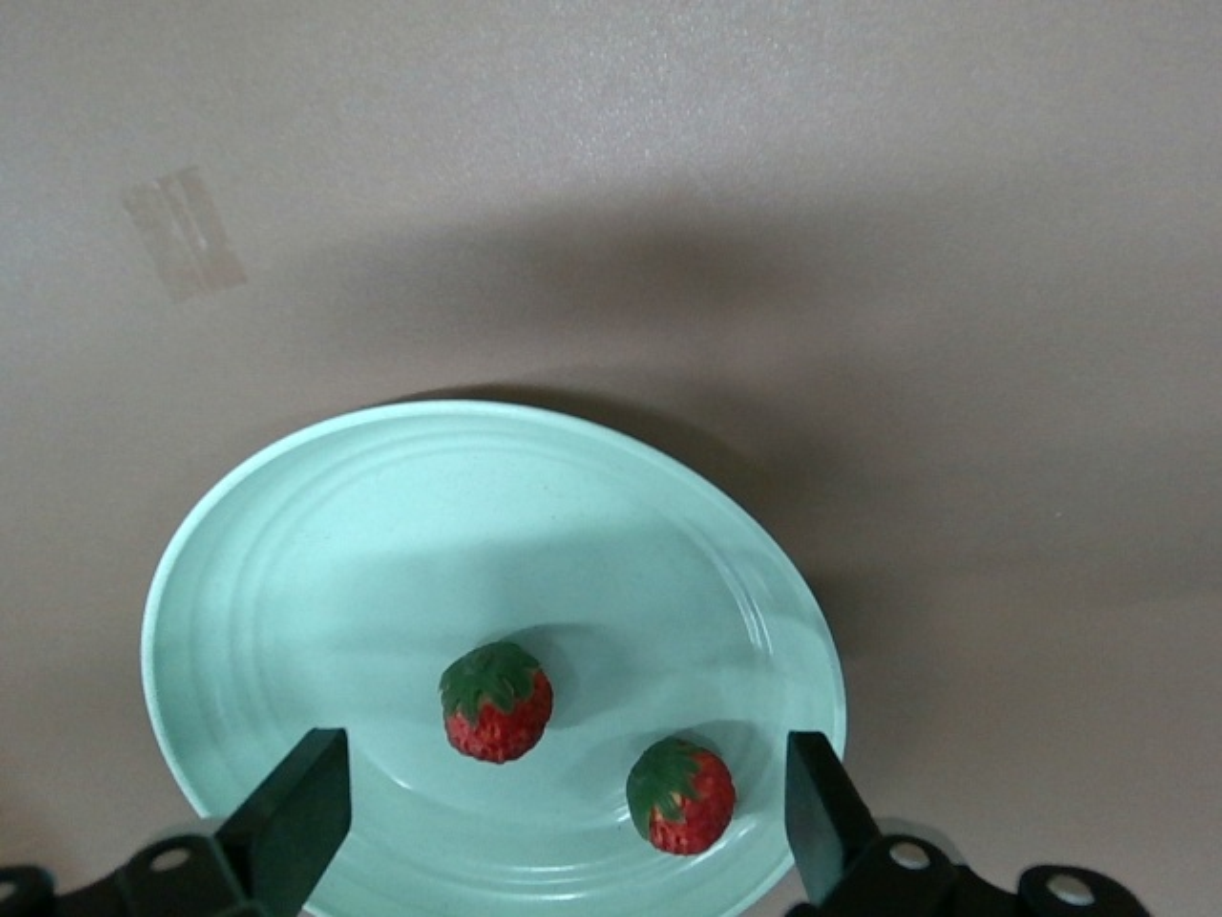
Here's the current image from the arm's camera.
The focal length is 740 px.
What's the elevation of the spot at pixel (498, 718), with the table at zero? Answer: ~0.031 meters
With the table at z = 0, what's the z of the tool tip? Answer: ~0.060 meters
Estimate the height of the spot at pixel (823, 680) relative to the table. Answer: ~0.022 meters
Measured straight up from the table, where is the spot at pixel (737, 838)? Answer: ~0.016 meters
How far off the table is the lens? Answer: ~0.190 meters
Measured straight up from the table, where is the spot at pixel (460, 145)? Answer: ~0.000 meters
